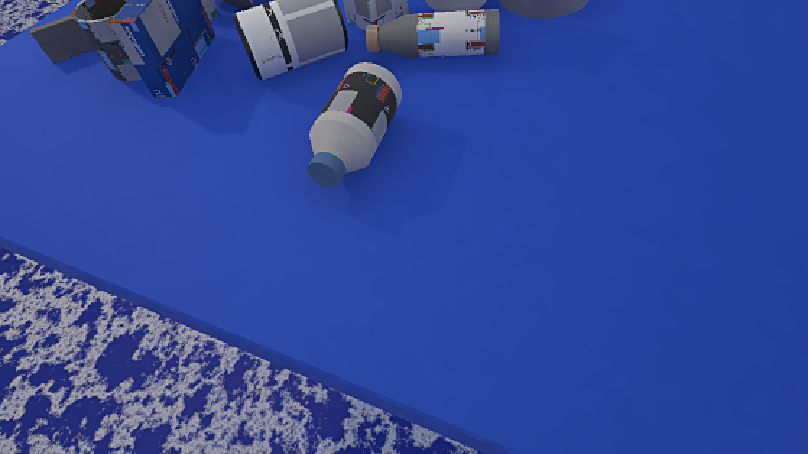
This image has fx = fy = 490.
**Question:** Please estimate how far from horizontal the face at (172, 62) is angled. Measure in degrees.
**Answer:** 90 degrees

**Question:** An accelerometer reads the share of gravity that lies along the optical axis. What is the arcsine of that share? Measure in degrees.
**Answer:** 52 degrees

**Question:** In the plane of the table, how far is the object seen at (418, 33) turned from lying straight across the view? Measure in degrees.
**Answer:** 5 degrees

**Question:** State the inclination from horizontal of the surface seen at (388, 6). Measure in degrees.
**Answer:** 90 degrees

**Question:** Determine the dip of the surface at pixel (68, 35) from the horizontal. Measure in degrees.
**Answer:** 90 degrees

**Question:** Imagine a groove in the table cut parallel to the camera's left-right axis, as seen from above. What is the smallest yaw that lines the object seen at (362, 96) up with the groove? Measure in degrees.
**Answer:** 72 degrees

